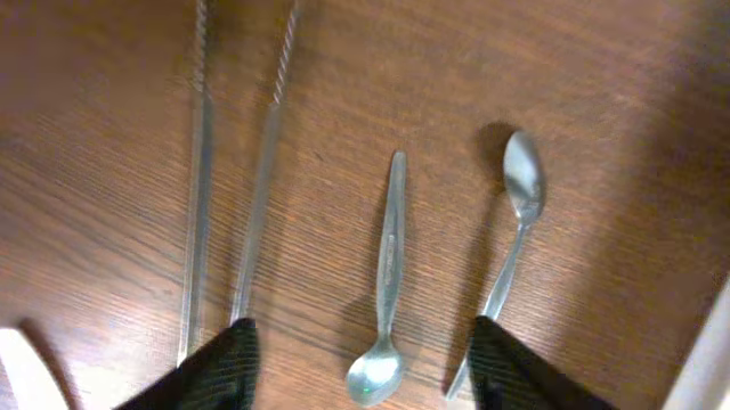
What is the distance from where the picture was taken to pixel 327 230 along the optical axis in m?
0.186

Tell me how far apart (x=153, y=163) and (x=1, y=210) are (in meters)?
0.085

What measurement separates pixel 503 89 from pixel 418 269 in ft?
0.317

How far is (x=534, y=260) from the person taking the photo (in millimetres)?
185

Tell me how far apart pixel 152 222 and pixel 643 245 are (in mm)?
248

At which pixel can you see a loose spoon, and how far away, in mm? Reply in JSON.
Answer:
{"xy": [388, 262], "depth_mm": 187}

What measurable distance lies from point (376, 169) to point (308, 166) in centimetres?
3.4

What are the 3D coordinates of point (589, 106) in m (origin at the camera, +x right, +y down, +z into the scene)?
(0.106, -0.048, 0.176)

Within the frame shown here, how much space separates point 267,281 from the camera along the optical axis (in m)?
0.190

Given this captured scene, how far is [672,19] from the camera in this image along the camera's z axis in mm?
170

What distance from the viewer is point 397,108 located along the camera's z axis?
0.586ft

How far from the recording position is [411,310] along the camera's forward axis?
0.621 feet

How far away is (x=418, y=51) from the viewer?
17.5 cm

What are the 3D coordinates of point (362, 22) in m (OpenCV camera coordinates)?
(-0.002, -0.087, 0.175)

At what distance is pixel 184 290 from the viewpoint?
7.56 inches
